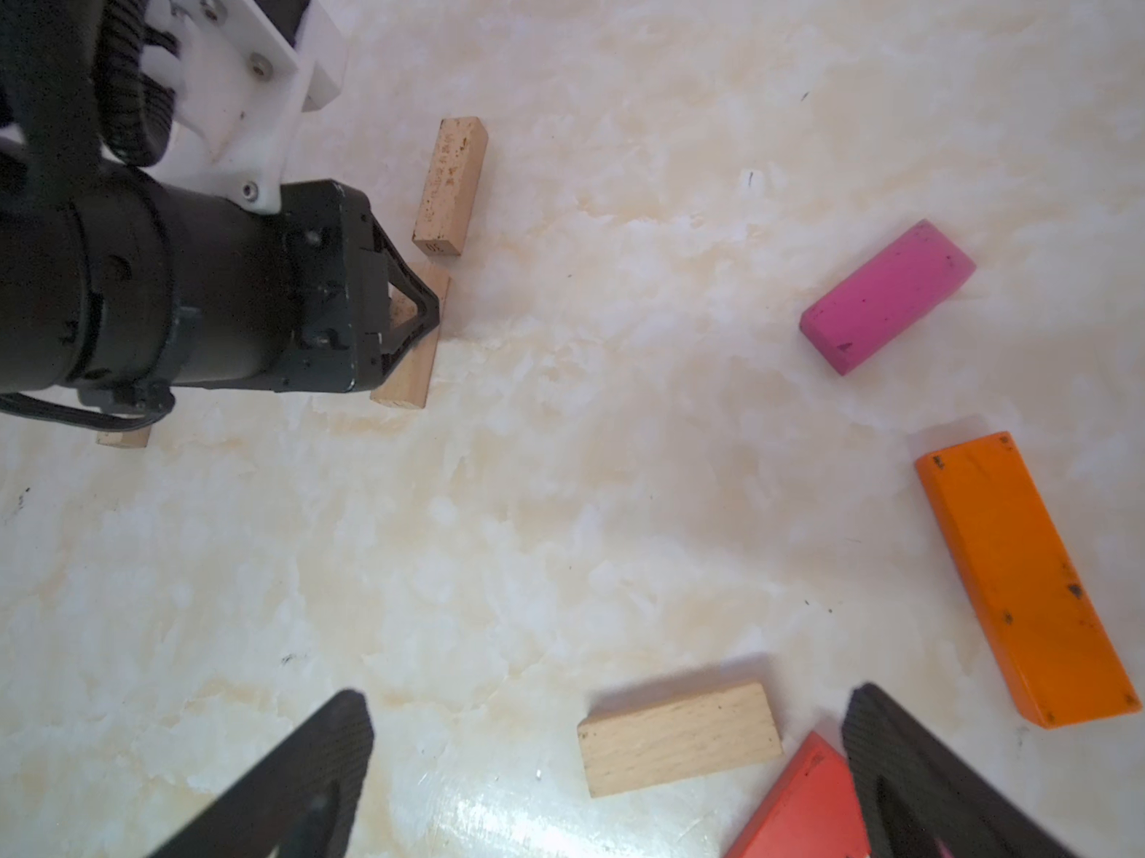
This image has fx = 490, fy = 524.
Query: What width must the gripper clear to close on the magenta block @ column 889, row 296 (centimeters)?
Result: Approximately 3.0 cm
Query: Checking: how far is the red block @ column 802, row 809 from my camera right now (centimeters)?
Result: Approximately 17.1 cm
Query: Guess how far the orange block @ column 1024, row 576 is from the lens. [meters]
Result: Approximately 0.167 m
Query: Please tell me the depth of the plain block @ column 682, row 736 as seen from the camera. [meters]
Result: Approximately 0.187 m
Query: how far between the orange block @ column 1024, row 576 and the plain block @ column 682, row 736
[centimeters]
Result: Approximately 13.1 cm
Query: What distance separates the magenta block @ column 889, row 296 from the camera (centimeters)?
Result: Approximately 19.9 cm
